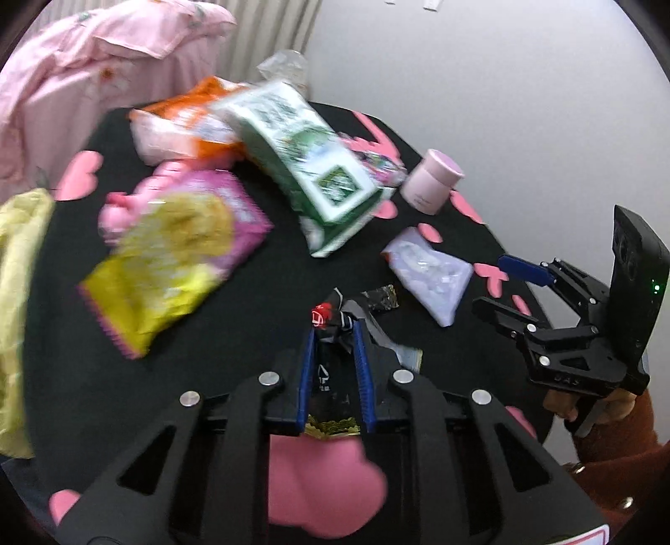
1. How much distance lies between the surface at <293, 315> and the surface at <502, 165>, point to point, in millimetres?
Straight line: 722 mm.
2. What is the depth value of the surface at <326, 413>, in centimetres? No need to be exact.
Looks like 11 cm.
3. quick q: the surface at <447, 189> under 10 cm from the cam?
No
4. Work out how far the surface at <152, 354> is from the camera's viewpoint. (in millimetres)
Approximately 107 mm.
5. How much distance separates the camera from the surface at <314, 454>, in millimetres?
Somewhere near 107 mm.
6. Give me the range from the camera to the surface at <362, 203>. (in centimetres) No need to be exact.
The surface at <362, 203> sits about 19 cm away.
